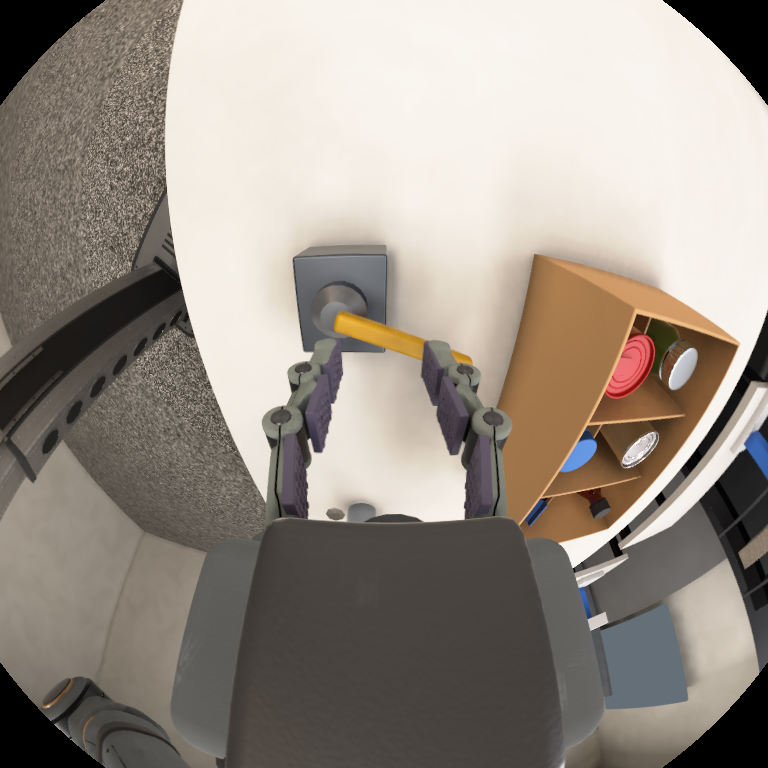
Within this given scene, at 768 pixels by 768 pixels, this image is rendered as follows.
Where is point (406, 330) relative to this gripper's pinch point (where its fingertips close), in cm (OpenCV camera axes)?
(1.8, -4.1, 9.9)

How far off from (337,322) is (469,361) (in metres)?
0.08

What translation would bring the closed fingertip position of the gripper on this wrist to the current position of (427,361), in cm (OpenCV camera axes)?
(2.1, -0.7, 0.1)

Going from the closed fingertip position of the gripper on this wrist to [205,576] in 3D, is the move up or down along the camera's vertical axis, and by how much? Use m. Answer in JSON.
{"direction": "down", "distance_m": 0.040}

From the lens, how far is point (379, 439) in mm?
316

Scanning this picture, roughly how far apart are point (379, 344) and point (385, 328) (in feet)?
0.03

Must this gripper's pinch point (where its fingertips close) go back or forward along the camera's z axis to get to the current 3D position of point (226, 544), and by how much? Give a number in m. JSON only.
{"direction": "back", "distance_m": 0.096}

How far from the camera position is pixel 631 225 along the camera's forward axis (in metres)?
0.17

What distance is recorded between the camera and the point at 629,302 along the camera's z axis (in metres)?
0.10

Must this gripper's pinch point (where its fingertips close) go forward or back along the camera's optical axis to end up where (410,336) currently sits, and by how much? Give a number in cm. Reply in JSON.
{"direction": "forward", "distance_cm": 2.8}

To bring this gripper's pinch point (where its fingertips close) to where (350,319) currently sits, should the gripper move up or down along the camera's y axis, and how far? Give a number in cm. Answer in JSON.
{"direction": "up", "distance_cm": 3.2}

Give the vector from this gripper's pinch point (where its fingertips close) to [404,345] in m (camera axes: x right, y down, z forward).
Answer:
(0.011, -0.018, 0.027)

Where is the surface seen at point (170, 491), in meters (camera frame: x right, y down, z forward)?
(-1.900, 0.957, 1.922)

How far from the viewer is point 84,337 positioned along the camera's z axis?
1.197 ft

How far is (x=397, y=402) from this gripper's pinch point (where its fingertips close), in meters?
0.15

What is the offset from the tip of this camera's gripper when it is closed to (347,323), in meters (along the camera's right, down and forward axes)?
(-0.021, -0.030, 0.019)

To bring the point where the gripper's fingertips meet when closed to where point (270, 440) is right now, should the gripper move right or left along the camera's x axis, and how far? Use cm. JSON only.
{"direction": "left", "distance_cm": 4.0}

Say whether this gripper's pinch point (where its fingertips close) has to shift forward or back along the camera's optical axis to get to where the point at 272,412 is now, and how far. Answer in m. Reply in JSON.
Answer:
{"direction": "back", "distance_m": 0.043}

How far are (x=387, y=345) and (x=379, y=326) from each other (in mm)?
12

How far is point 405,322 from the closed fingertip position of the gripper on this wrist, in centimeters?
10.7
